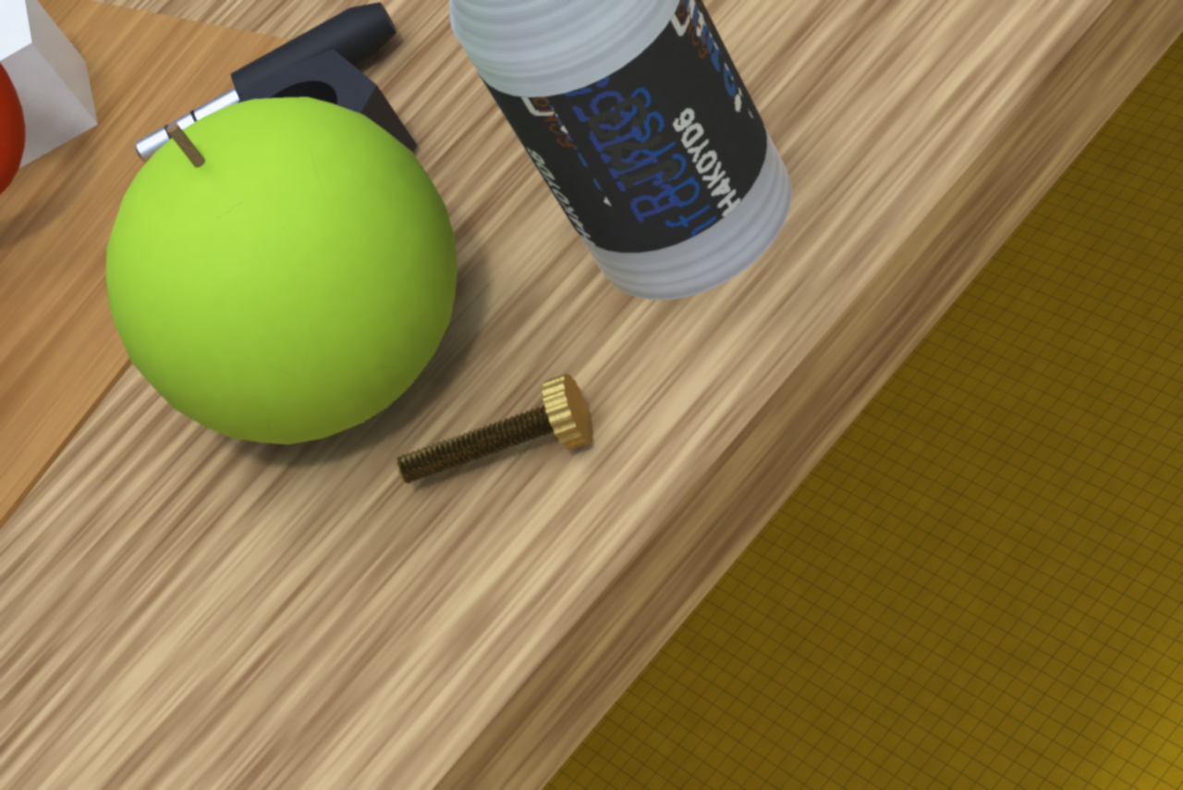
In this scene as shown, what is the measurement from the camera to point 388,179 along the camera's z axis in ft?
1.430

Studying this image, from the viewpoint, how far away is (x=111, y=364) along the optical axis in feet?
1.683

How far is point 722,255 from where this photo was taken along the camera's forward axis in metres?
0.445

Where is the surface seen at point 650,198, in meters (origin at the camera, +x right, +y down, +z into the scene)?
(0.011, -0.038, 0.430)

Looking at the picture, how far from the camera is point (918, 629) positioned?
4.221ft

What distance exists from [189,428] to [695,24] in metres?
0.151

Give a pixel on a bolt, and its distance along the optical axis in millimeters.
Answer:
[517, 430], 436 millimeters

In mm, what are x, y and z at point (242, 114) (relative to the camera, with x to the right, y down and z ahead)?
(-69, -56, 441)

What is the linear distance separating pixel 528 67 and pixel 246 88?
0.151m

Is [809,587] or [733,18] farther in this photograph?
[809,587]

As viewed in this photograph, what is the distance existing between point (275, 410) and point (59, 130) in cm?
17.5

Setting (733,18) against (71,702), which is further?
(733,18)

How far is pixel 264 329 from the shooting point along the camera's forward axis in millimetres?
424

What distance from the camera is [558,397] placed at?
42.9cm

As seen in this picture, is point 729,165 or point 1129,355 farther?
point 1129,355

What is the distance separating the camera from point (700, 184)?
432mm

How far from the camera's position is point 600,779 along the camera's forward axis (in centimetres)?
131.4

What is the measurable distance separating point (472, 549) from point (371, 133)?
8.6 centimetres
